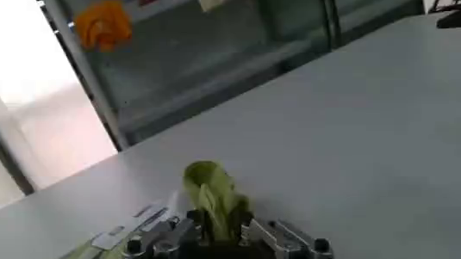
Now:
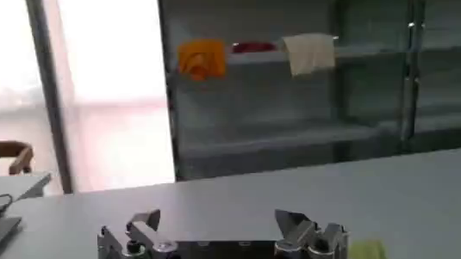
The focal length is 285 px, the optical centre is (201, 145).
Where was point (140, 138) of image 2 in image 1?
[88, 126]
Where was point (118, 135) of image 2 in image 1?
[64, 131]
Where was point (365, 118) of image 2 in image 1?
[297, 32]
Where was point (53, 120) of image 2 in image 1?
out of view
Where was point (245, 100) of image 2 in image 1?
[174, 53]
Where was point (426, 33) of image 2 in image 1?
out of view
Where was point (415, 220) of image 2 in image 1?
[305, 126]
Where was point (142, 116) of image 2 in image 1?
[80, 104]
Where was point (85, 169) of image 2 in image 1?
[46, 176]
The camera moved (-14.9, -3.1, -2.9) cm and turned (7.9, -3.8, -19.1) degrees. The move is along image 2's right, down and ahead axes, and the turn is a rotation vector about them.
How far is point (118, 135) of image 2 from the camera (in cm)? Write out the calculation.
In image 1: (64, 131)
Lens distortion: small
Without the rotation = (64, 131) rotated by (-7.9, 3.8, 19.1) degrees = (92, 130)
Disparity in x = 92 - 118 = -26 px
Pixels from centre = 92 - 201 = -109 px
Depth = (focal length × move right - pixels from centre × move ahead) / disparity = (285 × (-14.9) - (-109) × (-2.9)) / (-26) = (-4246.5 - 316.1) / (-26) = -4562.6 / (-26) = 175.5 cm
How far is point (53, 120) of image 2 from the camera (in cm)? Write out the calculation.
In image 1: out of view, so can't triangulate
Depth ≈ 168.4 cm
